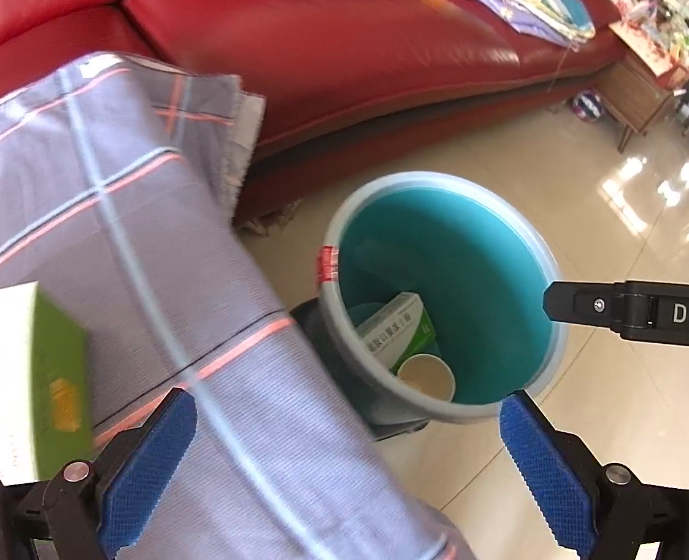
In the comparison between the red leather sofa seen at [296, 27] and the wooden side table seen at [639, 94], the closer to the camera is the red leather sofa.
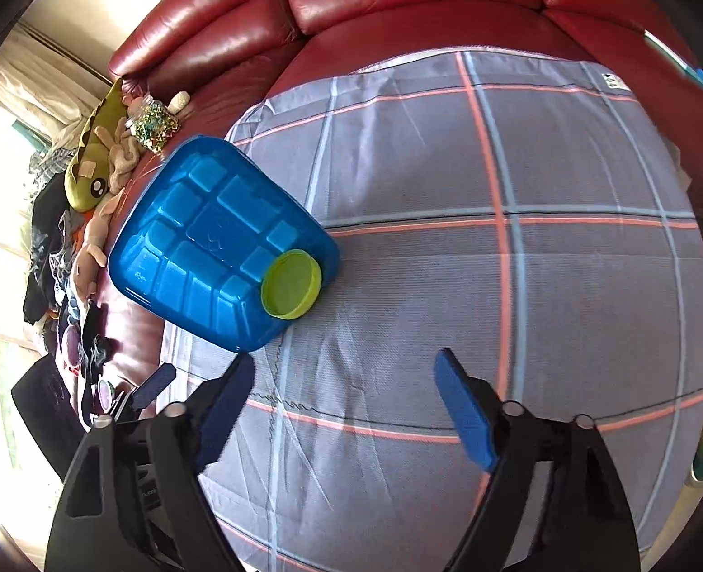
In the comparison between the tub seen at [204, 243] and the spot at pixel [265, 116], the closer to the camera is the tub seen at [204, 243].
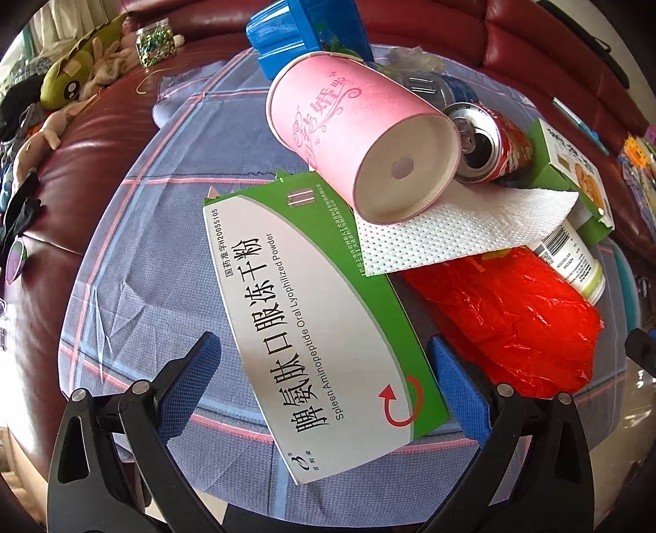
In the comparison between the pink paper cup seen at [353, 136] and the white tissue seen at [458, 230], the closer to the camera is the pink paper cup.
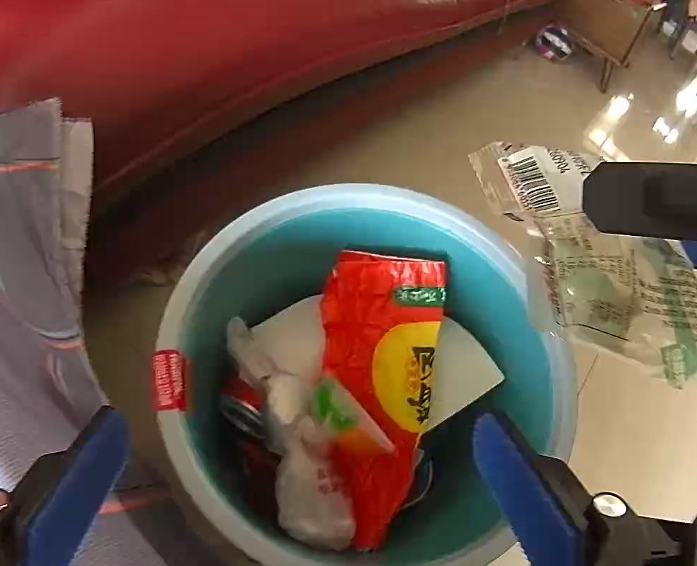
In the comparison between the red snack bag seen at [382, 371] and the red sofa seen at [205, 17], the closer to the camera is the red snack bag.
